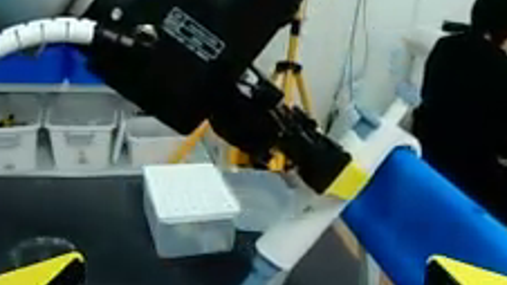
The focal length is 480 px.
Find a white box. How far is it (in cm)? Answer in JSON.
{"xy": [191, 209], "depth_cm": 56.6}
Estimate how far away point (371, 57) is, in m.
2.764
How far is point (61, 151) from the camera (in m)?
1.892
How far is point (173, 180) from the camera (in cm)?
62.3
